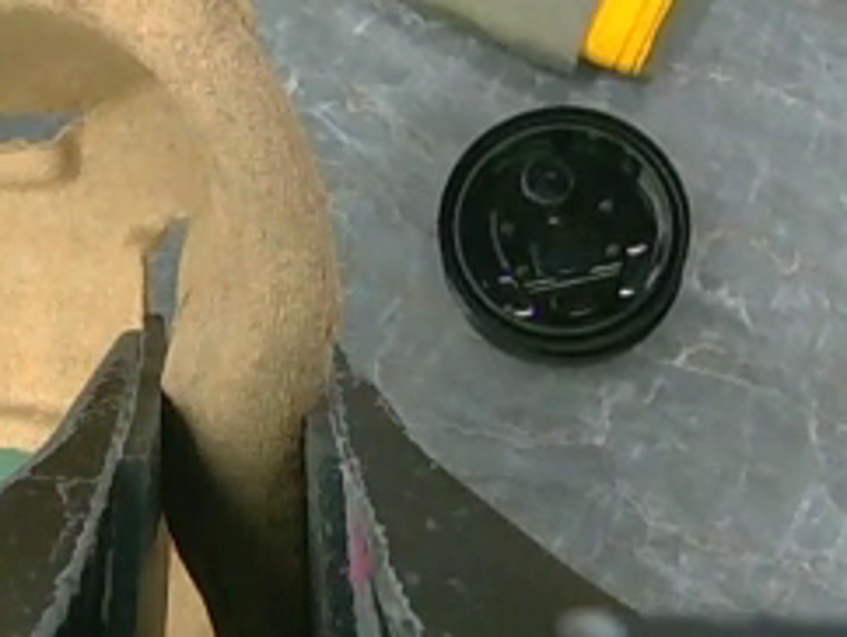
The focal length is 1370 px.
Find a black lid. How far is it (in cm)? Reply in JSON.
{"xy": [561, 204], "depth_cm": 51.6}
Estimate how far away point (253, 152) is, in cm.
11.4
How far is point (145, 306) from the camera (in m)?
0.164
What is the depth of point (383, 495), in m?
0.097
